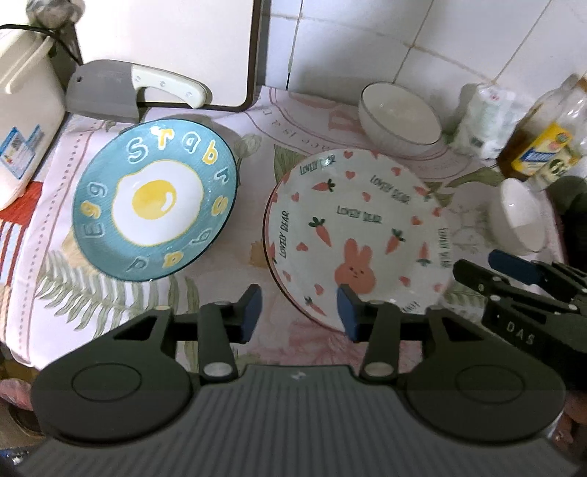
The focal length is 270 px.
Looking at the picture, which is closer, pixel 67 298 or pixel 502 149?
pixel 67 298

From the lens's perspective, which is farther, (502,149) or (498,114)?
(502,149)

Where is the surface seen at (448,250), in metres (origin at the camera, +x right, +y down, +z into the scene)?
(0.166, 0.020, 0.272)

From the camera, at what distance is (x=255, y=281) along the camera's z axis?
0.275 metres

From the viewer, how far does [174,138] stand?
0.302m

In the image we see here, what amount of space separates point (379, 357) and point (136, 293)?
26.7cm

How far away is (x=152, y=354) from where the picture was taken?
61 mm

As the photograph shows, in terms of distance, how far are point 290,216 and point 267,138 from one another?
0.126m

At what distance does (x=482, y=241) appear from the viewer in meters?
0.346

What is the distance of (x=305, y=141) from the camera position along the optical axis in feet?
1.128

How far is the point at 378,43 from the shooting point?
0.280 meters

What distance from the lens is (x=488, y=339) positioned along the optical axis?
6.3 centimetres

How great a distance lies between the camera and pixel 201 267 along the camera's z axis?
27.0 cm

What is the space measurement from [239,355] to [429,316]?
21.2cm

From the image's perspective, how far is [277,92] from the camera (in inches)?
14.35

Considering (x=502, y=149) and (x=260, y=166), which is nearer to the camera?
(x=260, y=166)

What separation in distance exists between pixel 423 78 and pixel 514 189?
0.721ft

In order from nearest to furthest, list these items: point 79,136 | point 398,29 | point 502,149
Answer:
point 398,29
point 79,136
point 502,149

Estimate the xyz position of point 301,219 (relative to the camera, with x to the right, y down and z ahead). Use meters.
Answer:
(0.003, -0.012, 0.277)

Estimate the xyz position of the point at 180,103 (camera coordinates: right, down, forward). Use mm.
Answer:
(-162, -176, 321)

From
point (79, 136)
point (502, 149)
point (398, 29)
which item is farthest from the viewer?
point (502, 149)

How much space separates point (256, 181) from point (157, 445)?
0.299 metres

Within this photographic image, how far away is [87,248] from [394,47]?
0.437 m
